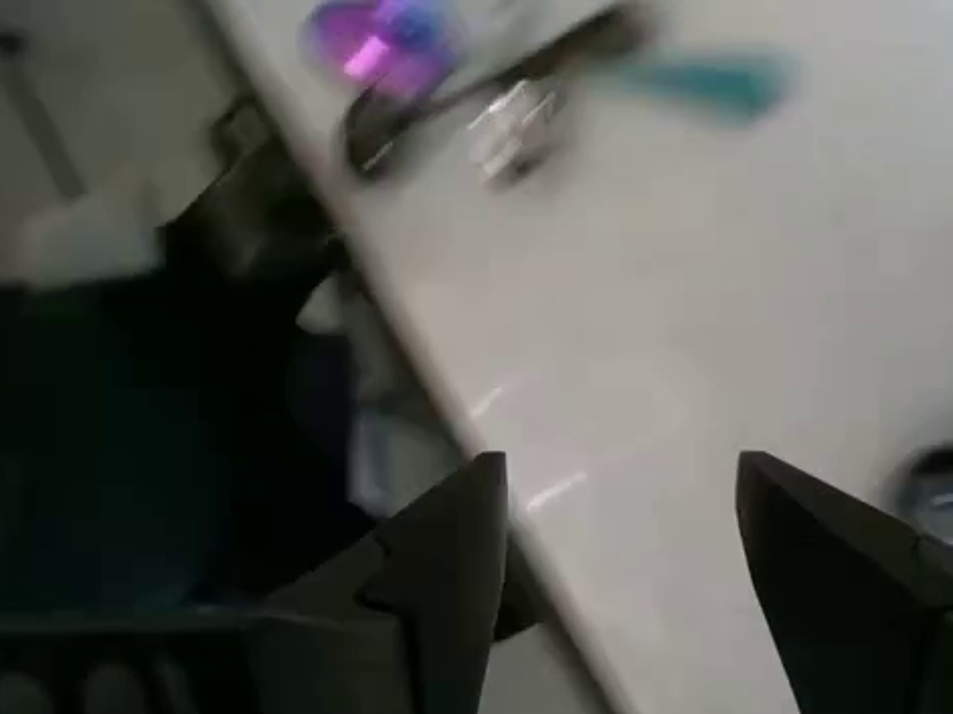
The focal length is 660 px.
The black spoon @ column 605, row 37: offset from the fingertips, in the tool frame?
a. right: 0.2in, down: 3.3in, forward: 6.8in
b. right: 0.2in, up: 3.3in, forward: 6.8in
b
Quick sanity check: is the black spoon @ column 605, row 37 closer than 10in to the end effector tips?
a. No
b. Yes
b
